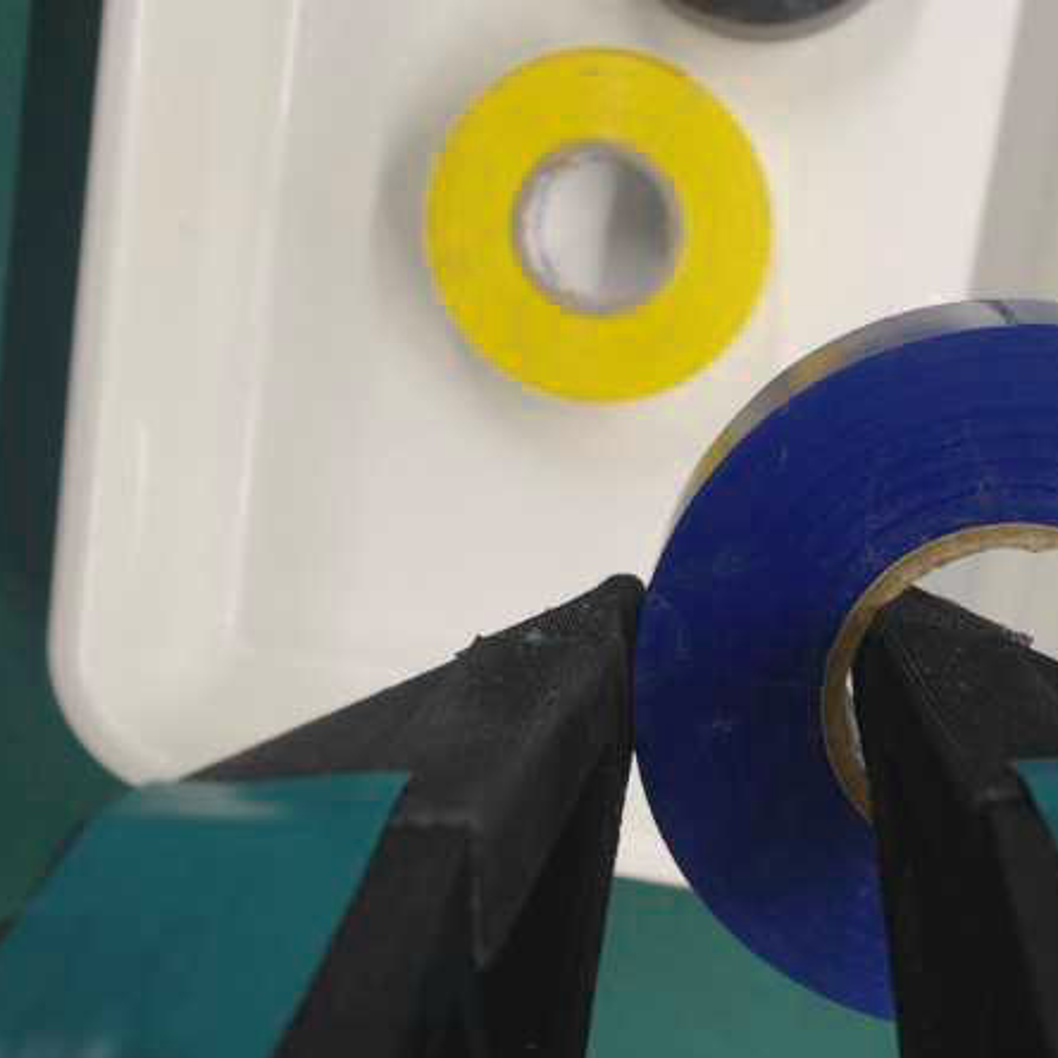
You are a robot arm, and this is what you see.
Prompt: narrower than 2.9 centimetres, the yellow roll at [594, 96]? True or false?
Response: False

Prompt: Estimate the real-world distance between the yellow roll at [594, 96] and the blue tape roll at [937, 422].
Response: 20.7 centimetres

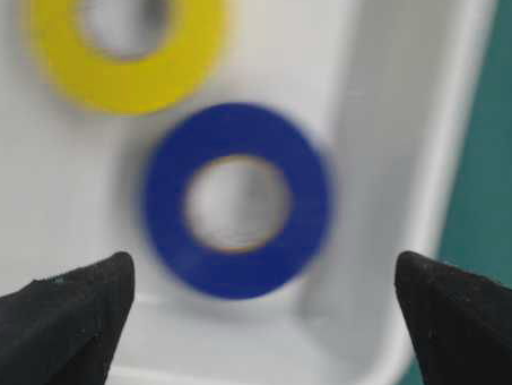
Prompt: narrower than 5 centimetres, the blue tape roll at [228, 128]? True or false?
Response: False

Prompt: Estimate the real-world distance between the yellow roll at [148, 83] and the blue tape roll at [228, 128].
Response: 3.4 centimetres

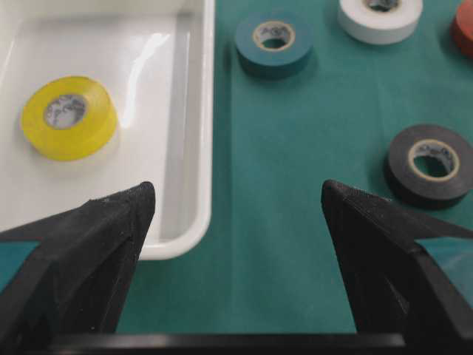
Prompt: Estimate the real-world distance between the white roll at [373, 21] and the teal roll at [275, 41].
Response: 9.1 centimetres

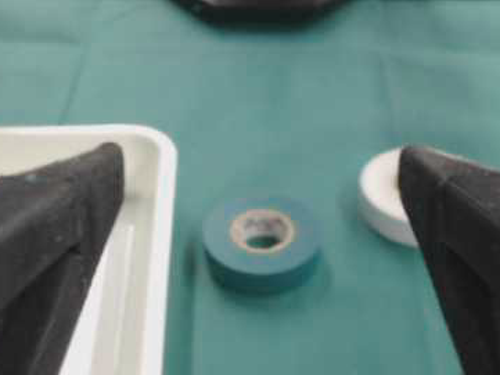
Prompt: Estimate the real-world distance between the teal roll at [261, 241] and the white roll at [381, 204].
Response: 7.8 centimetres

